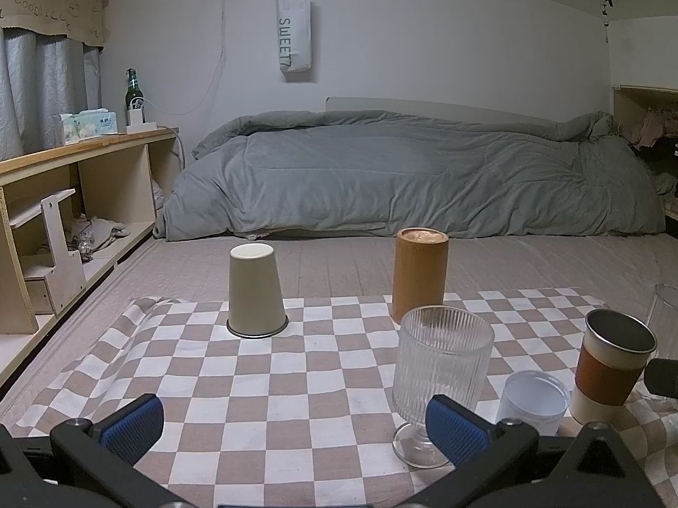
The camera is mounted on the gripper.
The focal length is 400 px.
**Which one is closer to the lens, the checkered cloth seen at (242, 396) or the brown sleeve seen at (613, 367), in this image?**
The brown sleeve

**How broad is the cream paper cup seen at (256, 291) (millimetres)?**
About 68 mm

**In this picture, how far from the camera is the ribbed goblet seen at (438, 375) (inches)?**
About 10.2 in

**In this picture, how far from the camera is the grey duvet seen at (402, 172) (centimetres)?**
About 112.2 cm

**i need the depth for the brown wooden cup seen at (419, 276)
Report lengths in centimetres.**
About 48.1 cm

